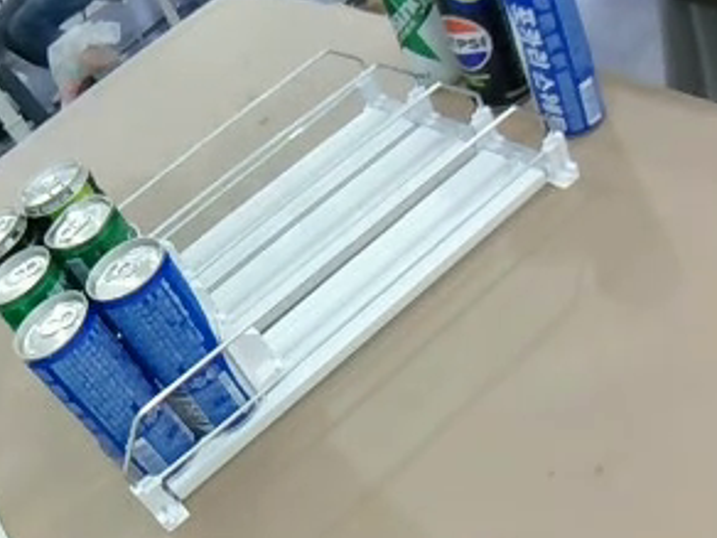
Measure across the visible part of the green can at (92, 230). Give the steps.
True span ≈ 4.9 cm
Edge pixels: (59, 261), (115, 209)
Apparent span = sqrt((115 - 59)^2 + (261 - 209)^2) = 76 px
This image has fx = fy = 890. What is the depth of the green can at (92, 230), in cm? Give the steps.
Depth = focal length * true span / apparent span = 890 * 4.9 / 76 = 57.4 cm
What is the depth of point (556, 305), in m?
0.534
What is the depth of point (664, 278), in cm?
50.7
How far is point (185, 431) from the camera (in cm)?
55.5
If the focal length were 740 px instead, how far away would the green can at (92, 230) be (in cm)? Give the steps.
Depth = focal length * true span / apparent span = 740 * 4.9 / 76 = 47.7 cm
